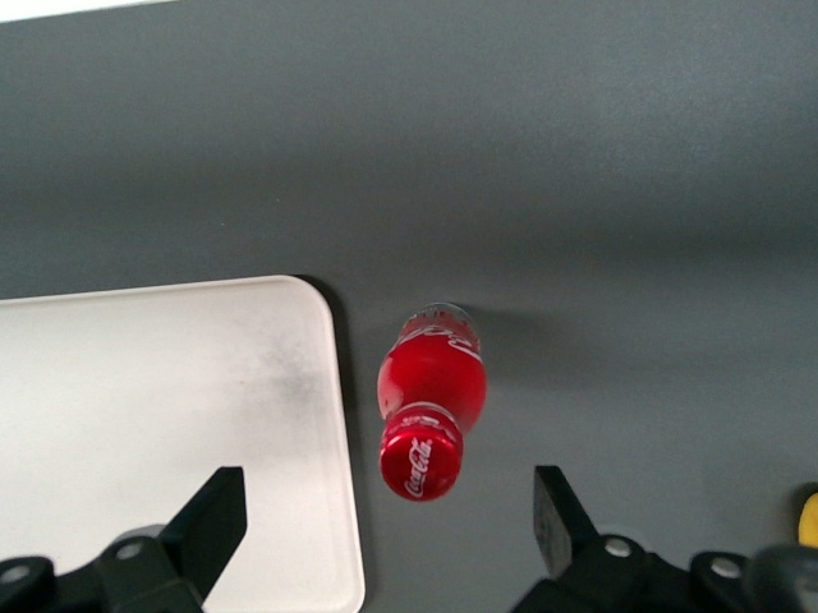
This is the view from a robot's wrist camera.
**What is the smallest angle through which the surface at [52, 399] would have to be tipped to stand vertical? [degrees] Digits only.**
90

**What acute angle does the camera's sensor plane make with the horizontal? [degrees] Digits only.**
9

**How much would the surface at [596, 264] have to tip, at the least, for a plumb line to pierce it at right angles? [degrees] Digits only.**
0

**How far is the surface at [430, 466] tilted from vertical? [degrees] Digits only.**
87

